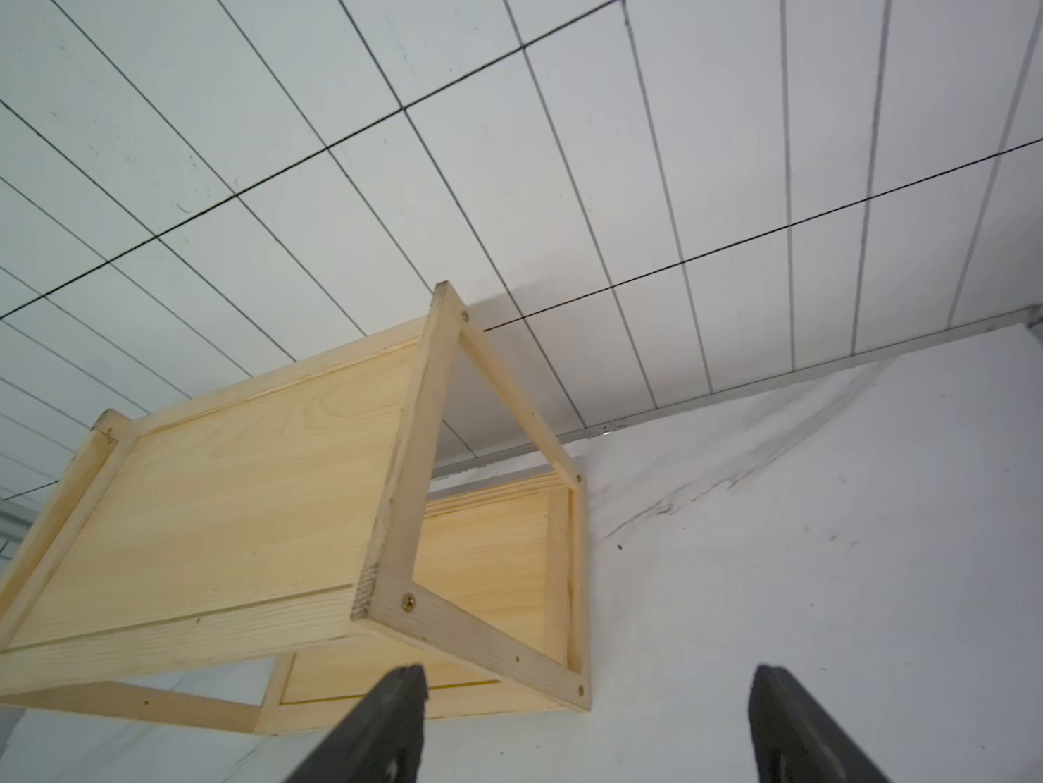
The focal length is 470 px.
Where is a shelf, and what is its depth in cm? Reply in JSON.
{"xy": [222, 513], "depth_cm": 26.7}
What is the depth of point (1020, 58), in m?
0.264
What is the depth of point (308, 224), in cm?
34.1
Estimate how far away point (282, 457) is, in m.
0.276
